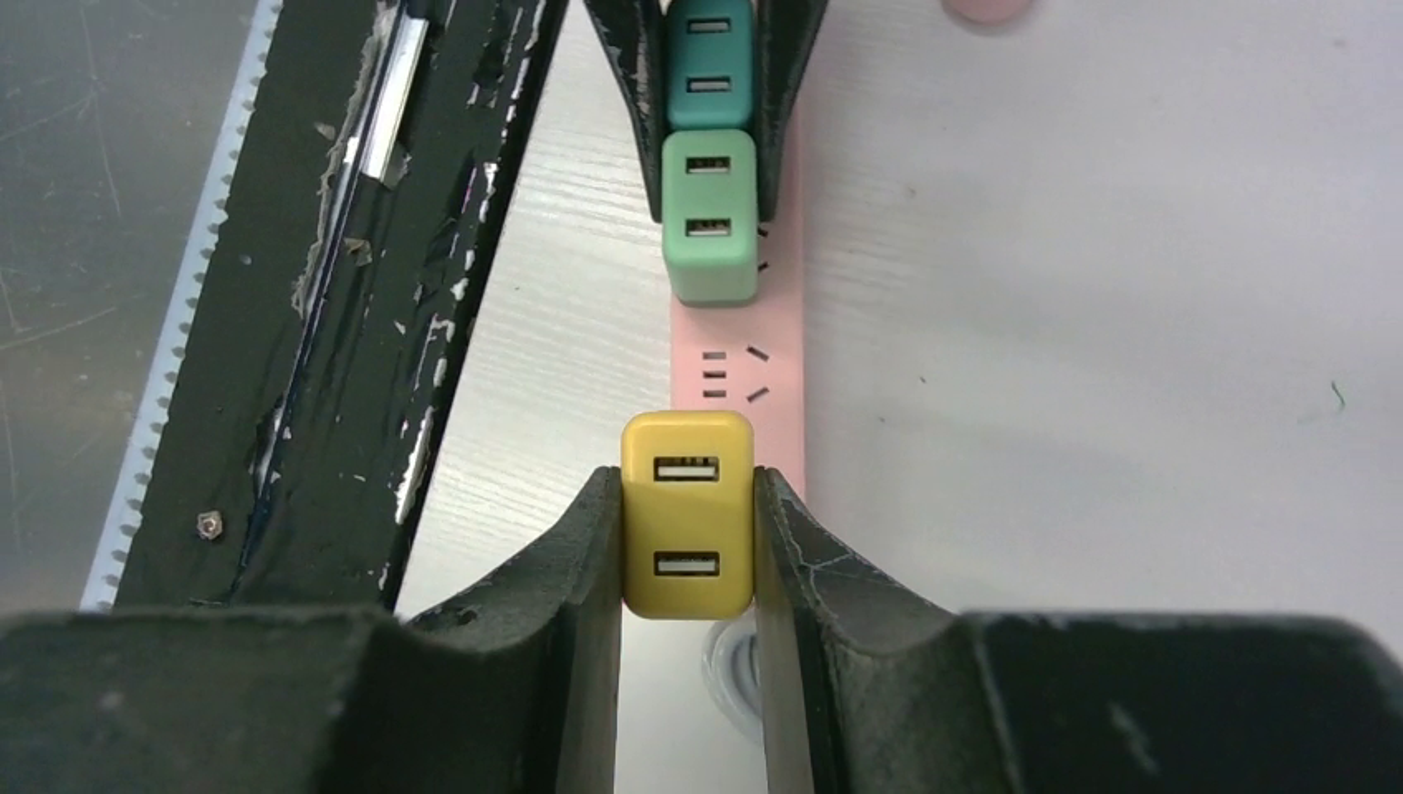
Input: Compared with the power strip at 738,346, does the yellow plug at 689,447 need the focus ring turned more toward infinity?
Output: no
Input: Would the yellow plug at 689,447 need a longer hook than the power strip to pull it in to the camera?
Output: no
